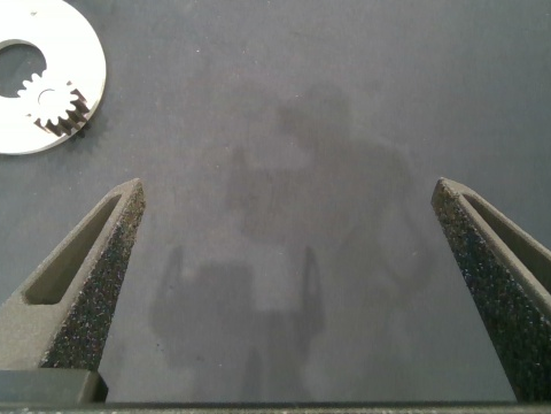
To fit around the gear, the fingers should spread 5 cm.
